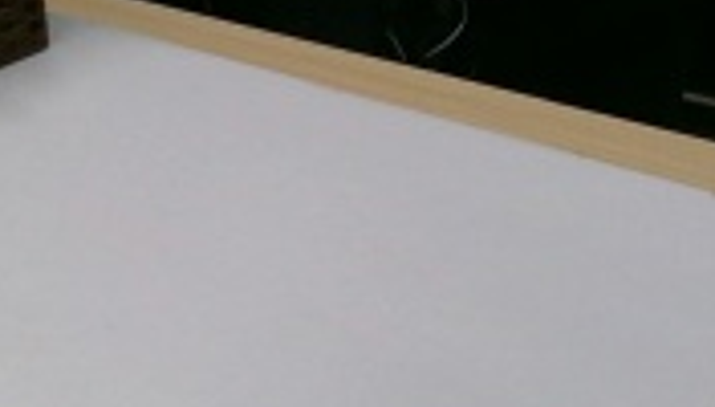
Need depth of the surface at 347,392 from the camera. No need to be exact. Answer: I'd say 30 cm.
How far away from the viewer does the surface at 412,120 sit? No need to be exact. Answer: Roughly 47 cm from the viewpoint.
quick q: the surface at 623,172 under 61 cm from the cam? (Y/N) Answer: Y
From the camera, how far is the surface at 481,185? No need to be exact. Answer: It's roughly 42 cm from the lens.
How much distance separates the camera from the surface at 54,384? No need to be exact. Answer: That's 29 cm.
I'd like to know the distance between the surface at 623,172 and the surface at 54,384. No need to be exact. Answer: It comes to 28 cm.
